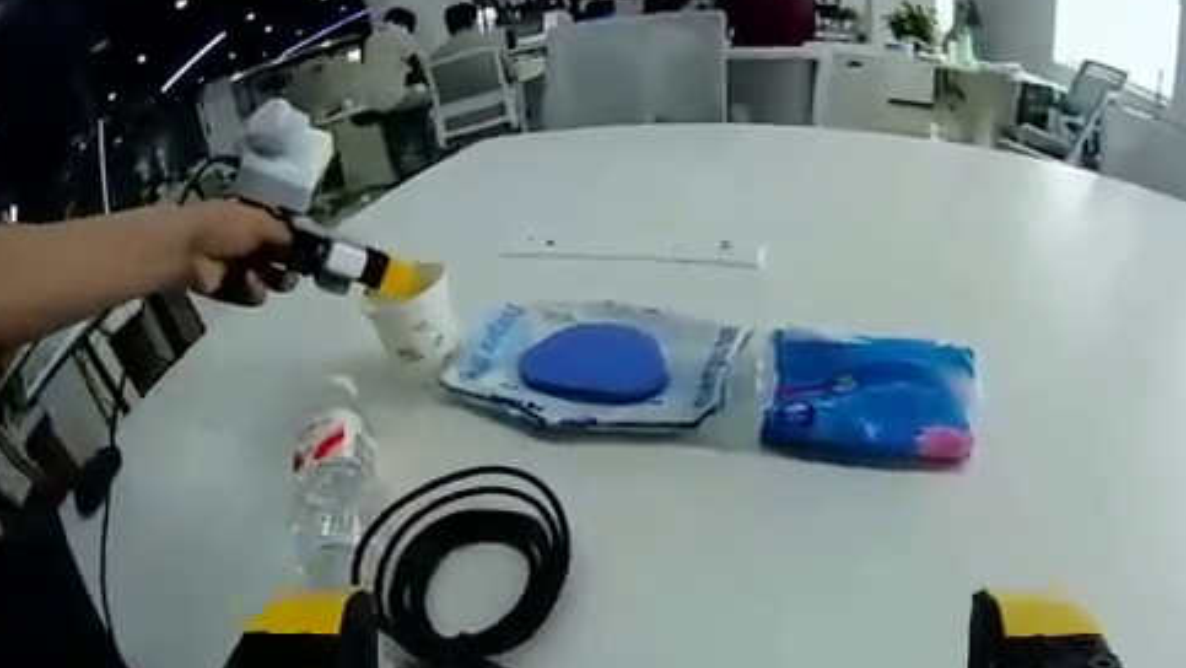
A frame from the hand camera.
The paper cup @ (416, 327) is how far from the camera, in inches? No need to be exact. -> 14 in.
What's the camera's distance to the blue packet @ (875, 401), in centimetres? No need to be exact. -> 29 cm.
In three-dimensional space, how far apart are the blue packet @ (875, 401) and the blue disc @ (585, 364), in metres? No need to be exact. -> 0.20 m.
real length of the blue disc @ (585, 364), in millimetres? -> 111 mm.
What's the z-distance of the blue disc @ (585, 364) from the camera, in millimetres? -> 375 mm.
